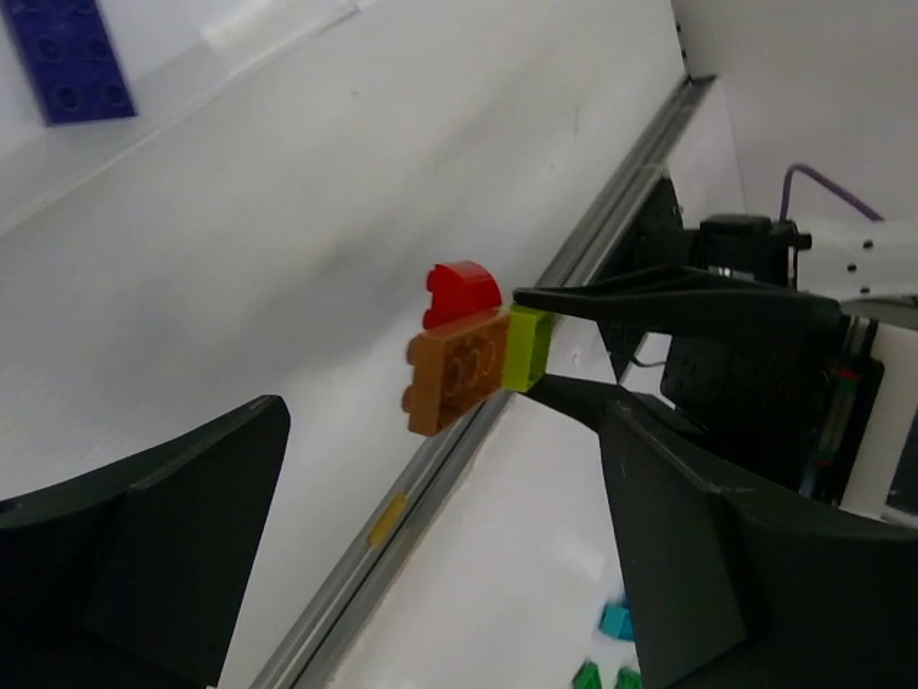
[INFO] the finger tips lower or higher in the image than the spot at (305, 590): higher
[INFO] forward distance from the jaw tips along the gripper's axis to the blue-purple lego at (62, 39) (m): 0.132
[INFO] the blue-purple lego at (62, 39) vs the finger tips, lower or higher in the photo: higher
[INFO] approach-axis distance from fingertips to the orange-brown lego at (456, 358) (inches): 1.3
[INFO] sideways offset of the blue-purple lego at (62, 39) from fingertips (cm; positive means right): -13.9
